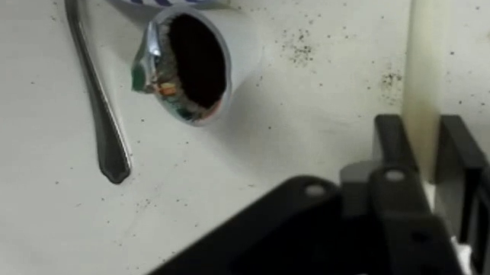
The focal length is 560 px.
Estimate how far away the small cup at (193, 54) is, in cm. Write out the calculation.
Actual span ≈ 4.7 cm
Opposite edges: (148, 25), (240, 85)
Span in pixels = √((240 − 148)² + (85 − 25)²) = 110 px
Distance = focal length × actual span ÷ span in pixels = 560 × 4.7 ÷ 110 = 23.9 cm
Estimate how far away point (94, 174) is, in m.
0.350
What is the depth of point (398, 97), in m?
0.270
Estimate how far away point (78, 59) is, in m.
0.323
